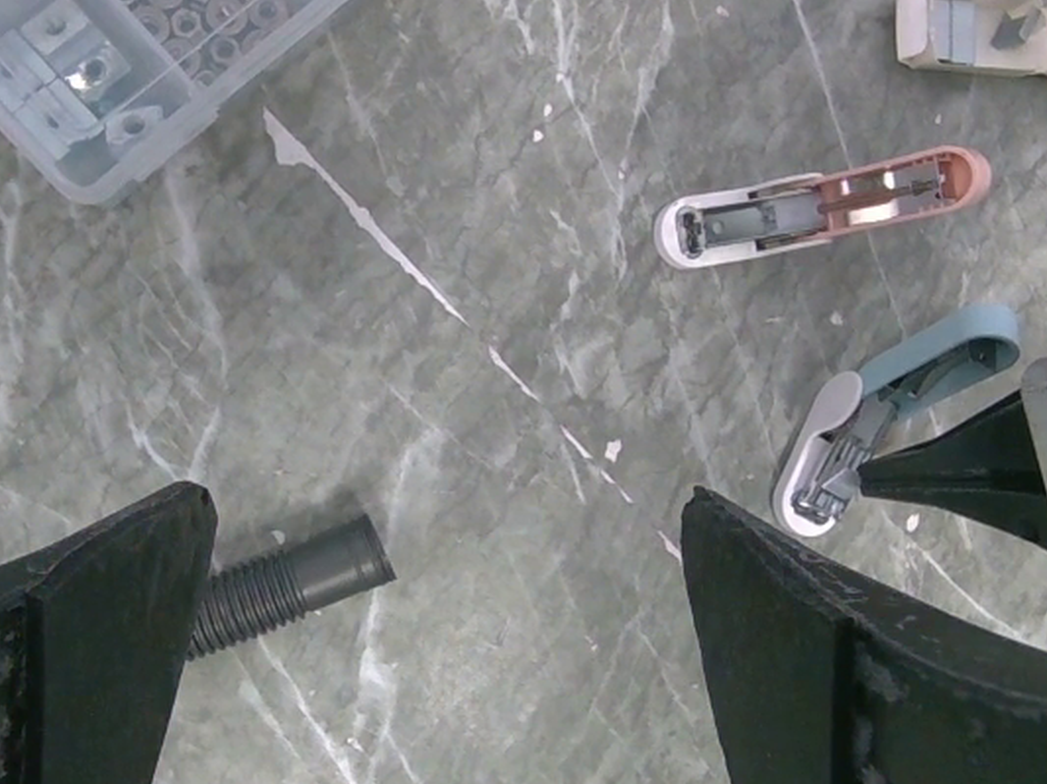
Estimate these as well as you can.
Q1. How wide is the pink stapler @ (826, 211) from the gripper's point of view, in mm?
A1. around 26 millimetres

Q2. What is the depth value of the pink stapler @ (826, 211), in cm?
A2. around 32.1 centimetres

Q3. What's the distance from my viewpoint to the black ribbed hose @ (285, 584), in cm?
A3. around 27.7 centimetres

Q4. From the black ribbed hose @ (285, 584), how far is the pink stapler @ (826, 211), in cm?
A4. around 23.9 centimetres

